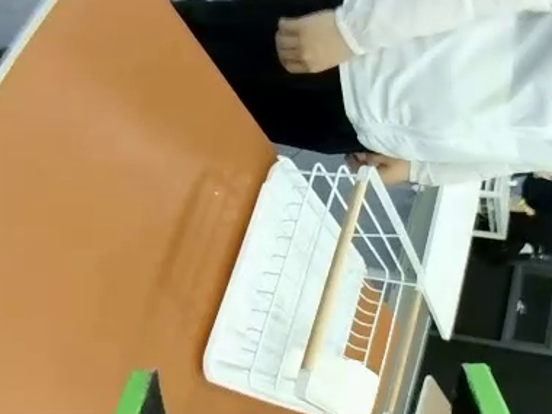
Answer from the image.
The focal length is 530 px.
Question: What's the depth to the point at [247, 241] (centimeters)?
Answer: 65.4 centimeters.

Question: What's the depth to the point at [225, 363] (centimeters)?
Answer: 63.8 centimeters.

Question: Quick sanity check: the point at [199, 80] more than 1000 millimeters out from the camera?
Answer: No.

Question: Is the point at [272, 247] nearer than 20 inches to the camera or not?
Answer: No.

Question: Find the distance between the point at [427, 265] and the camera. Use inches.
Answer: 52.4 inches.

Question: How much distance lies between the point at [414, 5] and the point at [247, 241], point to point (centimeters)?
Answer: 35.5 centimeters.

